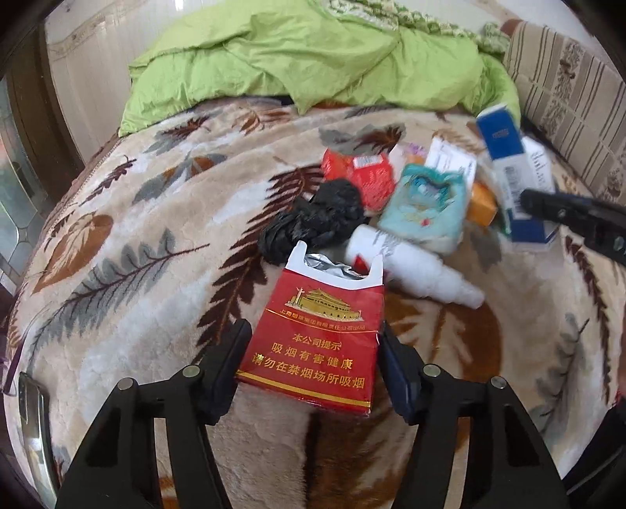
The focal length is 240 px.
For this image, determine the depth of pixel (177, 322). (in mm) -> Its depth is about 136 mm.
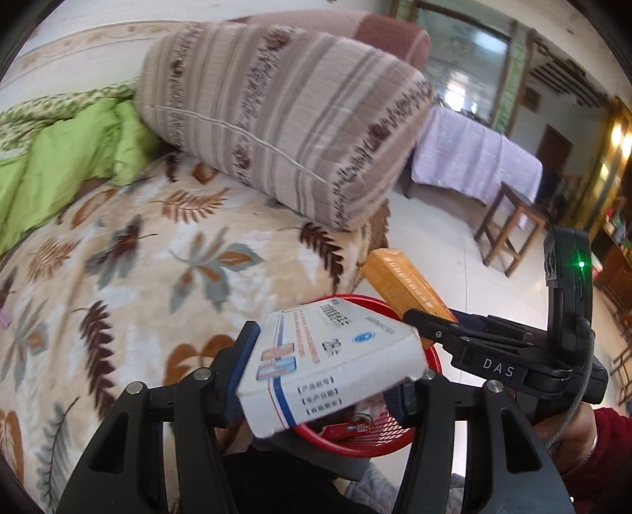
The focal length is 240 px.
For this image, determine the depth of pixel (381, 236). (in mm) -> Its depth is about 609 mm.
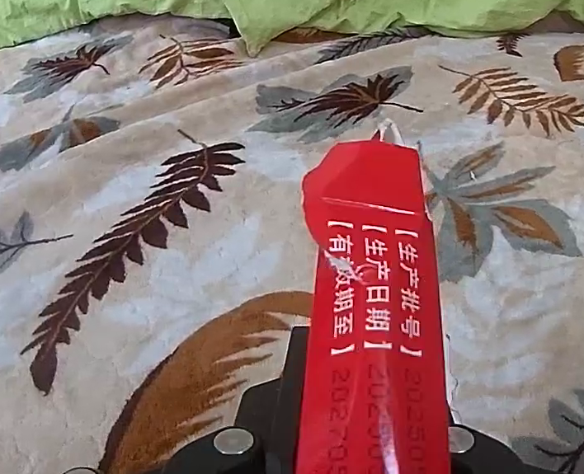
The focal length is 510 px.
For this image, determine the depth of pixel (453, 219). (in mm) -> Its depth is about 314 mm.
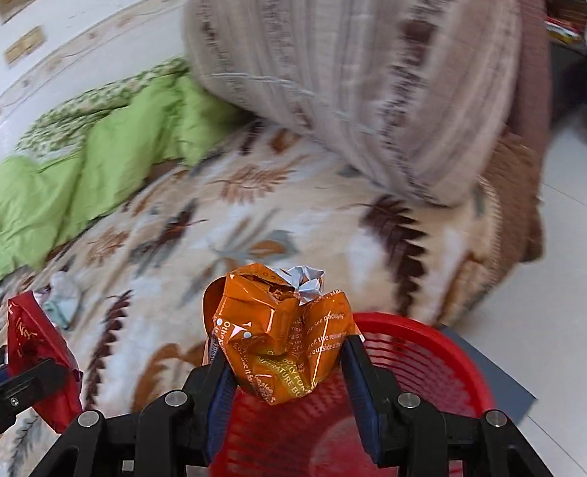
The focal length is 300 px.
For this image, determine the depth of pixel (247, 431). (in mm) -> Its depth is about 212 mm.
